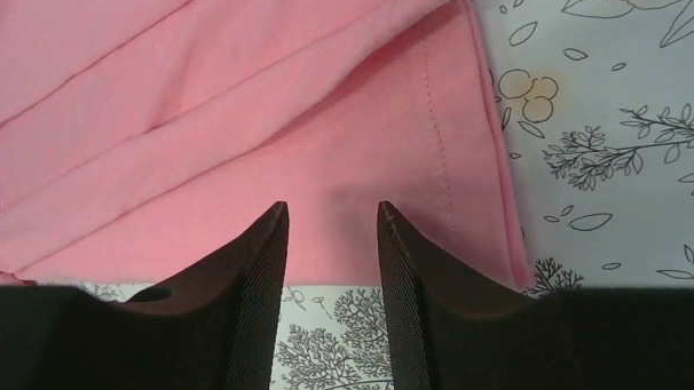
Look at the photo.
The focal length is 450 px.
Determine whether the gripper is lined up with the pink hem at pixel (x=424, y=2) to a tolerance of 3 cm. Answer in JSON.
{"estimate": false}
